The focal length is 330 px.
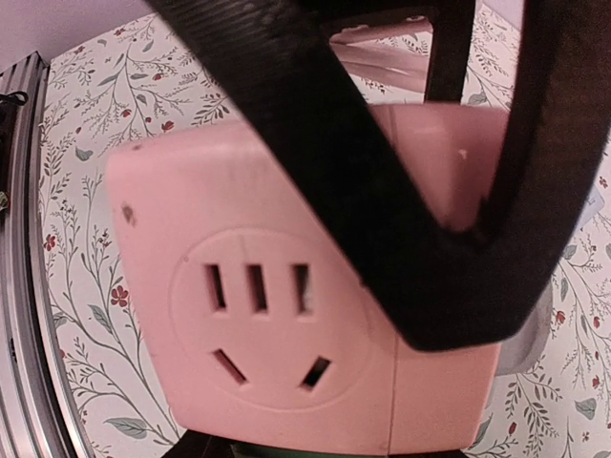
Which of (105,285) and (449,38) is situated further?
(105,285)

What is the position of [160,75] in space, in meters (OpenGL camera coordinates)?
(-0.157, 0.163, -0.301)

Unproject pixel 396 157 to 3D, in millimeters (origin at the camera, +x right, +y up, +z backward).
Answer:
(8, 7, -30)

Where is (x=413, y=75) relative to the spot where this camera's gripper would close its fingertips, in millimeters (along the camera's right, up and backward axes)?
(45, 118, -32)

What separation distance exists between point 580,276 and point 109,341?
1.305 ft

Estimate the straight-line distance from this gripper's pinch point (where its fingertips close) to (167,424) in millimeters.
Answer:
143

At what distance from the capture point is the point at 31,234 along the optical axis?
22.0cm

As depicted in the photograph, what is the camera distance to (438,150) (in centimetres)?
3.3

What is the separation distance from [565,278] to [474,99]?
0.683ft

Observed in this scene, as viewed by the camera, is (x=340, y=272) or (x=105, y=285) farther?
(x=105, y=285)

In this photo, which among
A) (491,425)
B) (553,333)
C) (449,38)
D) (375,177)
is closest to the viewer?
(375,177)

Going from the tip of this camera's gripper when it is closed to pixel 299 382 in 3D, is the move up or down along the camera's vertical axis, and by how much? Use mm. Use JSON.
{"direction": "up", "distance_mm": 29}

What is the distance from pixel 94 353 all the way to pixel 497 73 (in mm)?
509

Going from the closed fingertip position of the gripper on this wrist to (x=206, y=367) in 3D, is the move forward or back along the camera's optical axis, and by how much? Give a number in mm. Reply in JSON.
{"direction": "back", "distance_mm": 44}

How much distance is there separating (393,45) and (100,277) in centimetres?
38.5

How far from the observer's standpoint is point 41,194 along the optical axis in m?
0.237

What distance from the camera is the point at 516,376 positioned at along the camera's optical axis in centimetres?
19.2

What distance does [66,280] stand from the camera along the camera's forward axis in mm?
207

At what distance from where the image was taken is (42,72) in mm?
325

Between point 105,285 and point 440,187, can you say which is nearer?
point 440,187

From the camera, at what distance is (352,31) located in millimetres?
94

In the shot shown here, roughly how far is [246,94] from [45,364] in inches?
11.04

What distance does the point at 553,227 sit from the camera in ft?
0.088

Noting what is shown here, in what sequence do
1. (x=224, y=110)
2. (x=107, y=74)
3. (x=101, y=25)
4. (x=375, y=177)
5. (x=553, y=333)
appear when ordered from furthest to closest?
(x=101, y=25)
(x=107, y=74)
(x=224, y=110)
(x=553, y=333)
(x=375, y=177)

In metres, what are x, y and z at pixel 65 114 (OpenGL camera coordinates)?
(-0.269, 0.126, -0.279)

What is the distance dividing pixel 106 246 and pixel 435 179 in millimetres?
254

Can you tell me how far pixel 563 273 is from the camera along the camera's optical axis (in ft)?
0.745
